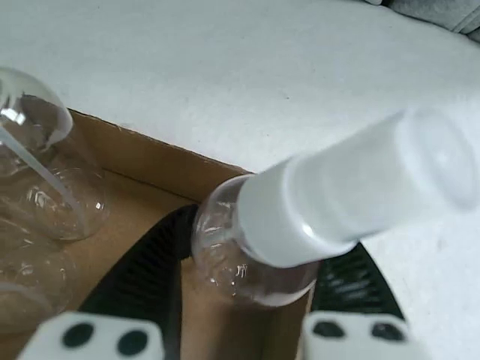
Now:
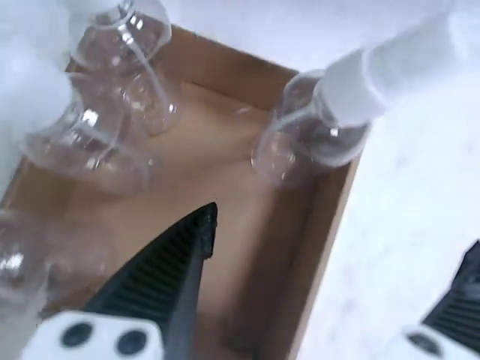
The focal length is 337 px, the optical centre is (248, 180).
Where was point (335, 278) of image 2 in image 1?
out of view
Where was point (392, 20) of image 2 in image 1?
[344, 97]
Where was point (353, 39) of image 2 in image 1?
[304, 116]
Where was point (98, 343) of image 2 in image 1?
on the gripper
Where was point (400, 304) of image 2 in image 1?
out of view
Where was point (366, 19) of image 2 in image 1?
[316, 96]
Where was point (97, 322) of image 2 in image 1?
on the gripper
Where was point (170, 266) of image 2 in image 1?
on the gripper
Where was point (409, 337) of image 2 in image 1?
on the gripper
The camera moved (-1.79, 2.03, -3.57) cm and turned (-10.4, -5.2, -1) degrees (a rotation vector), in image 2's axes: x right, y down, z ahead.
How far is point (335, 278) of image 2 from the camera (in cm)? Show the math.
Match in image 1: out of view, so can't triangulate
Depth by eye ≈ 21.5 cm
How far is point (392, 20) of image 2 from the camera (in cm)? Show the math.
Match in image 1: (344, 97)
Lens distortion: small
Without the rotation = (344, 97) rotated by (10.4, 5.2, 1) degrees = (388, 26)
Disparity in y = 26 - 20 = 6 px, too small to triangulate
Depth by eye ≈ 25.5 cm
